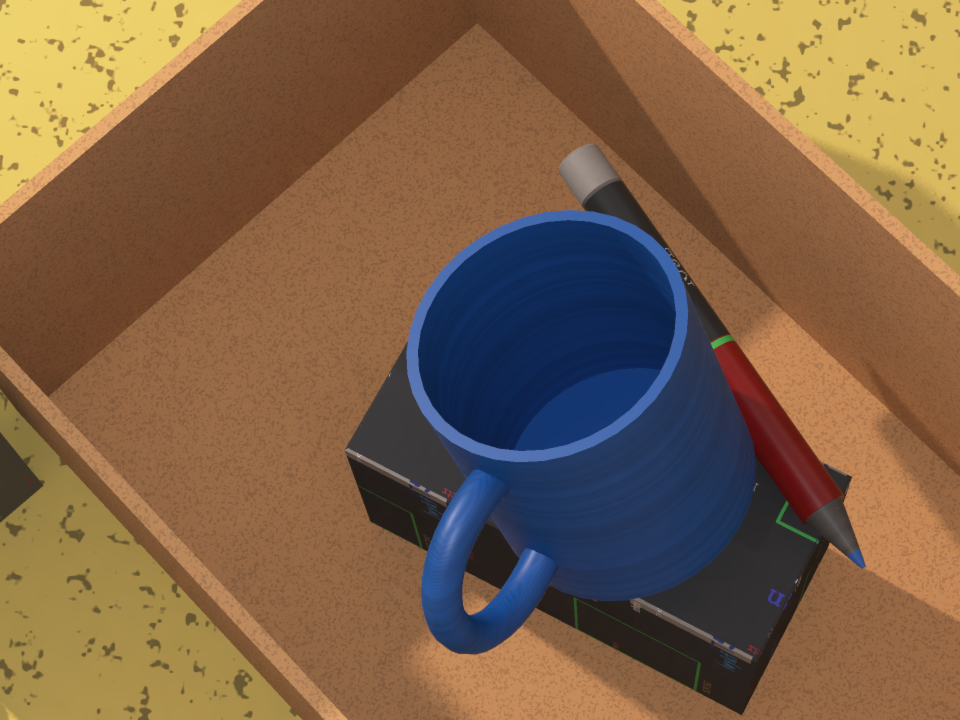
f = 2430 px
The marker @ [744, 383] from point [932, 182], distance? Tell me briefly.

Around 15.3 cm, point to point.

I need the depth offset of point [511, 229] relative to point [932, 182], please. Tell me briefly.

-16.7 cm.

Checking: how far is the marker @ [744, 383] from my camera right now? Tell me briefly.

Roughly 65.8 cm.

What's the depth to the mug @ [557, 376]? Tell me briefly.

Estimated at 66.2 cm.

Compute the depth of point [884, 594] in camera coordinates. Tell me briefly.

Roughly 73.1 cm from the viewpoint.

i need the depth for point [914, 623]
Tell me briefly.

About 72.8 cm.

